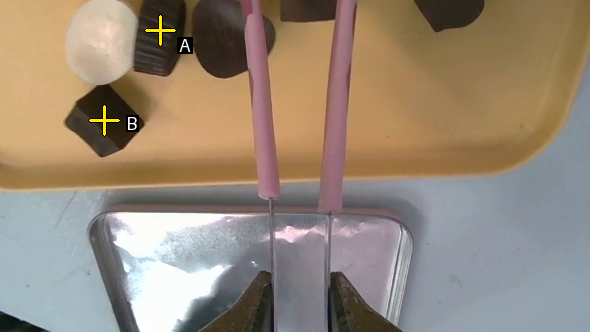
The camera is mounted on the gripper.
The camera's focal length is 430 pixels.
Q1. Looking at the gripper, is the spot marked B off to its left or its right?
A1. left

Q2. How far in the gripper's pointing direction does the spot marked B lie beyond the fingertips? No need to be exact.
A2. about 0.08 m

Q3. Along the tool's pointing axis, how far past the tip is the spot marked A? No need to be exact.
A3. about 0.09 m

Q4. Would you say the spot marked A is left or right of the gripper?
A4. left

